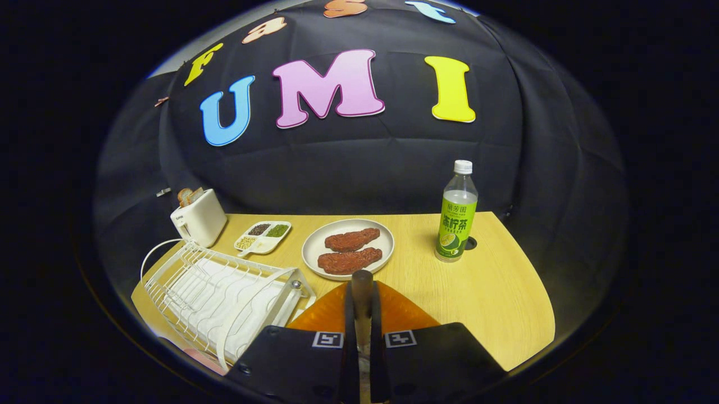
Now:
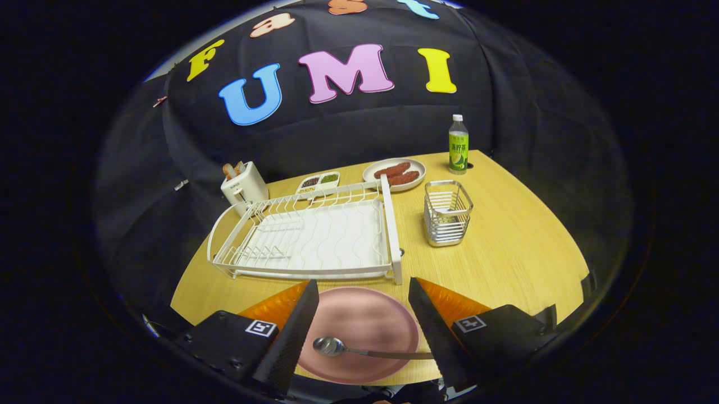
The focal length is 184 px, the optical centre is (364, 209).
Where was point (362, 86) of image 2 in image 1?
[340, 108]
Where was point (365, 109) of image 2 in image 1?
[343, 141]
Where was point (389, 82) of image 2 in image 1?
[378, 103]
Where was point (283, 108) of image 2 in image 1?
[251, 130]
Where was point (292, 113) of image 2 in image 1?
[259, 138]
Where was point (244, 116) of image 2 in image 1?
[215, 135]
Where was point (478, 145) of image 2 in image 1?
[495, 201]
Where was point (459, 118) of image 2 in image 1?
[466, 167]
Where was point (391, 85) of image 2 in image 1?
[380, 107]
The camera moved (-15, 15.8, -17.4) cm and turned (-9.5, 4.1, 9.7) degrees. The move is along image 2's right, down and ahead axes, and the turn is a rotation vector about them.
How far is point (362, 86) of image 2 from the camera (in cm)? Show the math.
Match in image 1: (340, 108)
Lens distortion: too large to triangulate
Depth ≈ 56.1 cm
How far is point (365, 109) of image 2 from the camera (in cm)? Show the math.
Match in image 1: (343, 141)
Lens distortion: too large to triangulate
Depth ≈ 62.8 cm
